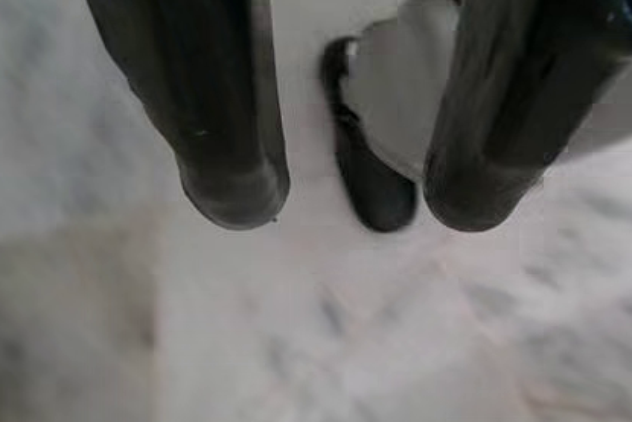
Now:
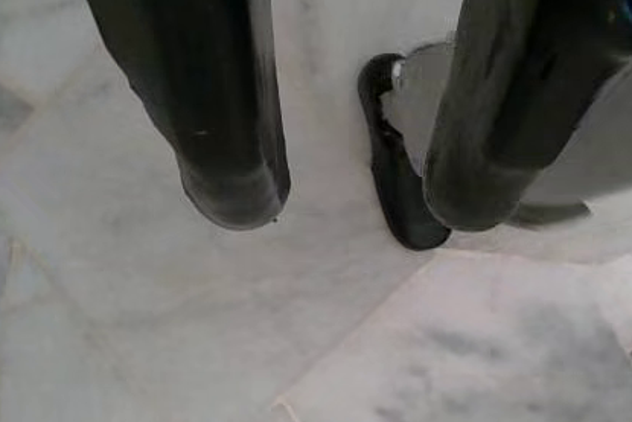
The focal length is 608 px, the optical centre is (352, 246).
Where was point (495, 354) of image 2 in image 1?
out of view
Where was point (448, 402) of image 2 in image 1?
[597, 265]
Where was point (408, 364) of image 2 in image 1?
[560, 226]
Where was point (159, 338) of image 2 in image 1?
[318, 191]
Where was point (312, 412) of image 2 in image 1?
[465, 268]
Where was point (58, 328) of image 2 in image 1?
hidden
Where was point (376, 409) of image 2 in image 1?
[528, 268]
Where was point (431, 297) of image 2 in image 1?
[586, 162]
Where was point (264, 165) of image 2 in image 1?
on the gripper
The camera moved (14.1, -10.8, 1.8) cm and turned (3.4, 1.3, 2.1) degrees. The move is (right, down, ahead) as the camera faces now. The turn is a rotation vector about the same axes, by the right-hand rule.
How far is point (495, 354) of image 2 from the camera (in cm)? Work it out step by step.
Same point in image 1: out of view, so can't triangulate
Depth by eye ≈ 60.3 cm
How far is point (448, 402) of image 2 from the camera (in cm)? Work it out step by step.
Same point in image 1: (597, 265)
Lens distortion: small
Corrected for the turn = (597, 265) rotated by (-3.4, -1.3, -2.1) degrees = (583, 292)
Shift in x = 583 − 448 = 135 px
Pixels from centre = 583 − 352 = 231 px
Depth = (focal length × move right − pixels from centre × move ahead) ÷ shift = (608 × 14.1 − 231 × 1.8) ÷ 135 = (8572.8 − 415.8) ÷ 135 = 8157 ÷ 135 = 60.4 cm
